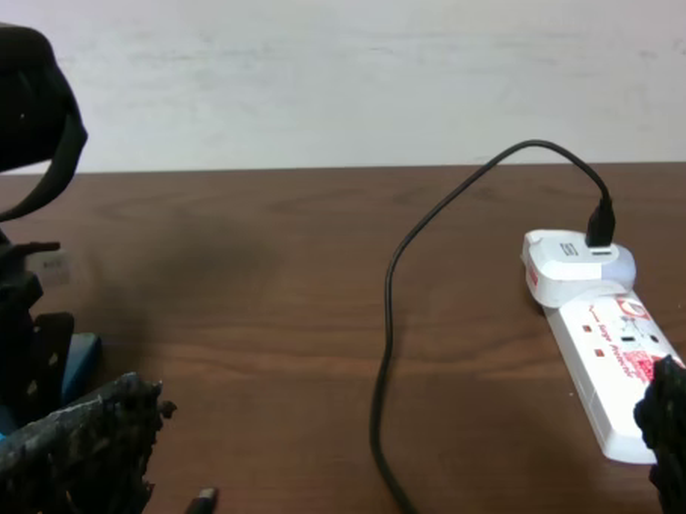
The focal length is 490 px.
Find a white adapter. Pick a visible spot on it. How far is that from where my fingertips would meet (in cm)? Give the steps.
Where the fingertips would meet: at (387, 420), depth ≈ 9.5 cm
White adapter: at (612, 342), depth ≈ 29.9 cm
Ahead = object depth − fingertip depth = 29.9 − 9.5 = 20.4 cm
Right of the fingertips ≈ 13.8 cm
Down from the fingertips ≈ 2.8 cm
Total distance = √(ahead² + right² + down²) = √(20.4² + 13.8² + 2.8²) = 24.8 cm
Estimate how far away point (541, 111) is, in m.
0.572
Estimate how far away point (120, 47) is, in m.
0.542
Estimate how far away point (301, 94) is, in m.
0.568
